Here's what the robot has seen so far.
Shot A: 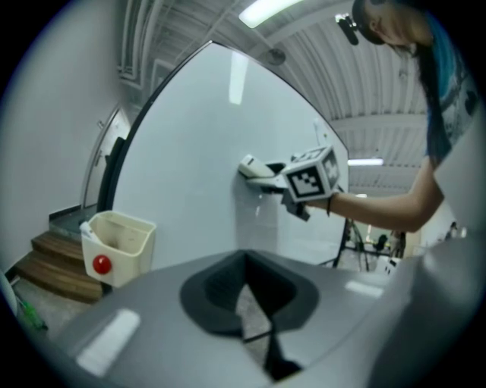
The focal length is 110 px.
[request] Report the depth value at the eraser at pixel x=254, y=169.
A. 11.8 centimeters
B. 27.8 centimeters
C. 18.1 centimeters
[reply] B
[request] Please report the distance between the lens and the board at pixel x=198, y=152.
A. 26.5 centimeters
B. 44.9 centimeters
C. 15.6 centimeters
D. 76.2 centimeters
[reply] A
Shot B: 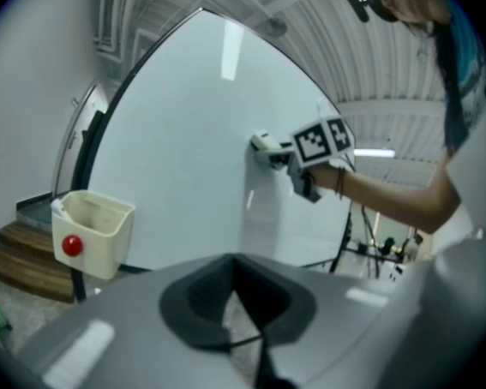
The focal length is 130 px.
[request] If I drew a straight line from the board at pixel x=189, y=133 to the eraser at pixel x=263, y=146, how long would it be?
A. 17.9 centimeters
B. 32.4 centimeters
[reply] A
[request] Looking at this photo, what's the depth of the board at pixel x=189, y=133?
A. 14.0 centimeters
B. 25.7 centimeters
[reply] B
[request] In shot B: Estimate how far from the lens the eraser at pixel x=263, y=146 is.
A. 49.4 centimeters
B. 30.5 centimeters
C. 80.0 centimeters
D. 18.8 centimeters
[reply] B
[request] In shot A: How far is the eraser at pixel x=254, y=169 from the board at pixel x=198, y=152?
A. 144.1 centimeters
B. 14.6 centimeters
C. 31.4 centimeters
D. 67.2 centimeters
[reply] B
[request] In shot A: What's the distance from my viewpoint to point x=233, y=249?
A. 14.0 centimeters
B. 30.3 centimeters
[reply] B
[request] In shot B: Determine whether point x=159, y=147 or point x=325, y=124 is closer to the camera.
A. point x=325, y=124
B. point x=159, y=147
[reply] A
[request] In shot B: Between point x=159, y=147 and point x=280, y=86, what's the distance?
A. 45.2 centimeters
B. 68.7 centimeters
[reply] A
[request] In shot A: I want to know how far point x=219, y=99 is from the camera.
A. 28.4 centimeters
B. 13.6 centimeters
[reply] A
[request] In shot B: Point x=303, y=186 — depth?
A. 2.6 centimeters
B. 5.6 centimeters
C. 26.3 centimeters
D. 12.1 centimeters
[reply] C
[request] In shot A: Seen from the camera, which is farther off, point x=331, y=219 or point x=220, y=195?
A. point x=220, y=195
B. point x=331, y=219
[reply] B
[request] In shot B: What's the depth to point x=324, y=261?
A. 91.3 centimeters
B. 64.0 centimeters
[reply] B
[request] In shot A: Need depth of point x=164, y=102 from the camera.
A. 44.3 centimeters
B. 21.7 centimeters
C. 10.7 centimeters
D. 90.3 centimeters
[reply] B
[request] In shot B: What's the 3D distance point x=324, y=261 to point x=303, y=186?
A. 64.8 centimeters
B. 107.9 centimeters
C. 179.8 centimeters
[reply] A
